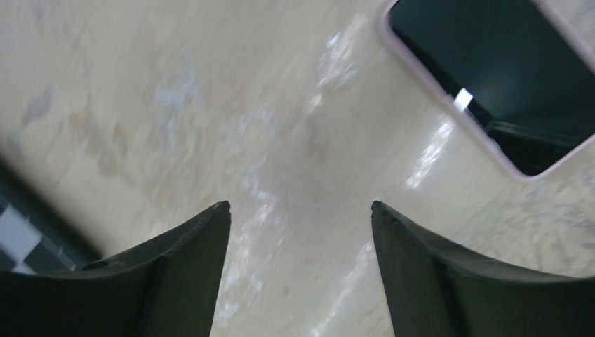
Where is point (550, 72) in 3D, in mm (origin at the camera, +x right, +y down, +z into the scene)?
(154, -62, 188)

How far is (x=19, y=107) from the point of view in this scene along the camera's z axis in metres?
0.243

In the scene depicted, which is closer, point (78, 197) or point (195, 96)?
point (195, 96)

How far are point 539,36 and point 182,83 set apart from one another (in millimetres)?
238

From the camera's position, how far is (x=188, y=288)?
0.095 metres

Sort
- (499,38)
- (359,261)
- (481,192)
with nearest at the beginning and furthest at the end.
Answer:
(499,38) < (481,192) < (359,261)

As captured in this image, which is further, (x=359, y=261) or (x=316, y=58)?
(x=359, y=261)

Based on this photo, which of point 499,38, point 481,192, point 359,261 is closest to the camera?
point 499,38

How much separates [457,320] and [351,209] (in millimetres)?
164

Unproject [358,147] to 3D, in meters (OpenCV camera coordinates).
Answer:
(0.040, -0.019, 0.221)

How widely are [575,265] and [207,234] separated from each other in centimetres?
26.7

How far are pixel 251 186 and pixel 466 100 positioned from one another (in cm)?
16.2

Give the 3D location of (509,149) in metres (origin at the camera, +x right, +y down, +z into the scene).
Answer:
(0.138, -0.016, 0.201)

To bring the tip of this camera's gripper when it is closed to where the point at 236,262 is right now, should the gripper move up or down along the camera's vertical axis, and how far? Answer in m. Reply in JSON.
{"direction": "down", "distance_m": 0.049}

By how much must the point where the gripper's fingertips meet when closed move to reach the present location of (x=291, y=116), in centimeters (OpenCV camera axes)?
(-0.6, -6.7, 7.3)

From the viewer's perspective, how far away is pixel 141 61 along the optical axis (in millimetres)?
223

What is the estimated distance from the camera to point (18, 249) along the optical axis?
0.821ft

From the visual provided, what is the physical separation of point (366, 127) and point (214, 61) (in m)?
0.119

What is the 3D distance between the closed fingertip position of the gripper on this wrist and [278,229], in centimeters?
9.8

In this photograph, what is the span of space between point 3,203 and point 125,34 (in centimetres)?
16.8

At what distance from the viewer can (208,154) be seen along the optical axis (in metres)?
0.234

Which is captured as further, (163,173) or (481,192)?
(163,173)

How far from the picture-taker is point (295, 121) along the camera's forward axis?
0.221m

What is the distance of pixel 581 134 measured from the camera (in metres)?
0.193

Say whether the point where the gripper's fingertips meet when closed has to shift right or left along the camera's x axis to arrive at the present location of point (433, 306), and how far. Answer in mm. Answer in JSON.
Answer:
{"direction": "right", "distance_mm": 37}

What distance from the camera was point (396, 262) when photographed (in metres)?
0.113

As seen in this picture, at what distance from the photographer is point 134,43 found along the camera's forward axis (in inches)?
8.69
